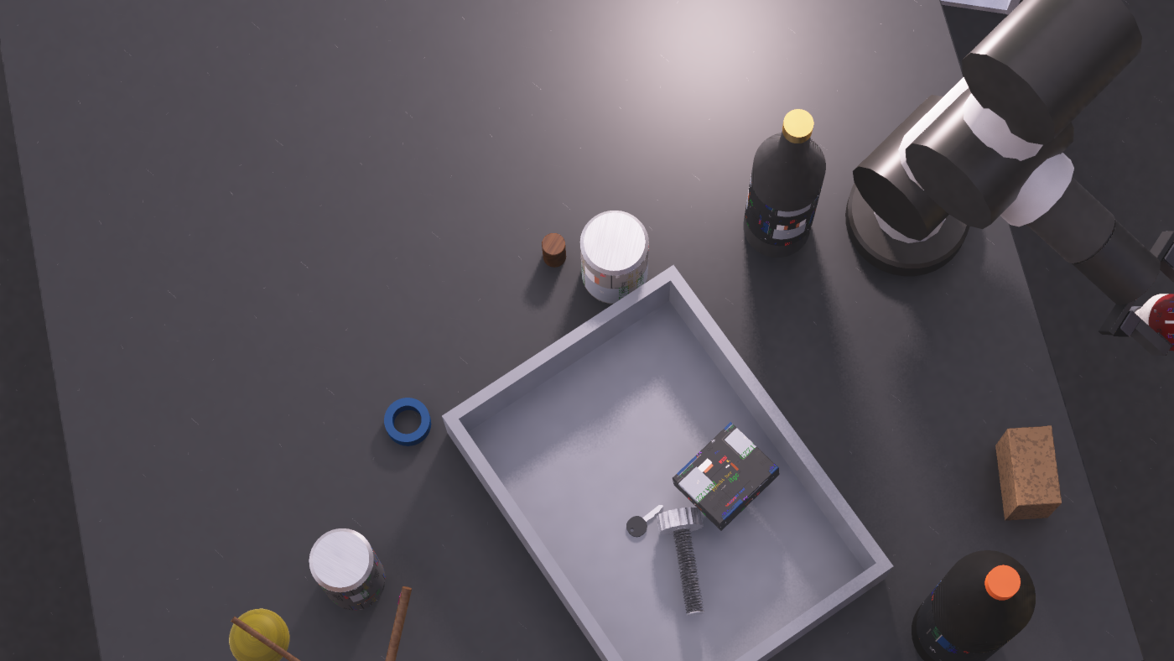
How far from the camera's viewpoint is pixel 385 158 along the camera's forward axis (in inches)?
94.11

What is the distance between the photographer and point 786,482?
2.270m

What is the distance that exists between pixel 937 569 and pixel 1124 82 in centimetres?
140.5

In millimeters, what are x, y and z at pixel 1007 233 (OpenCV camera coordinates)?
(473, -109, 2352)

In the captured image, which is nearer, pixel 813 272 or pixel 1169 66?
pixel 813 272

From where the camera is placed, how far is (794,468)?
2.258m

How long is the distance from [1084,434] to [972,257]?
96.1 centimetres

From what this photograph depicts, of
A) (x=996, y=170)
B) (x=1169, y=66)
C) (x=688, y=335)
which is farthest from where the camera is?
(x=1169, y=66)

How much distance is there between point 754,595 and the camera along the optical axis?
2.235m

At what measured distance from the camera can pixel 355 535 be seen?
7.019 feet

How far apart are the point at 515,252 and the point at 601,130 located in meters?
0.176

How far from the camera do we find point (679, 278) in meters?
2.264

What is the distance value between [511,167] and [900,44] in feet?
1.554

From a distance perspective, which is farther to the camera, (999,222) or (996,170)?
(999,222)

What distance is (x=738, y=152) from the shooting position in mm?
2386

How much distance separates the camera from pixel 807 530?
2254mm

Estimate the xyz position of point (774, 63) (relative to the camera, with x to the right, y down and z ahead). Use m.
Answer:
(0.217, -0.309, 2.417)
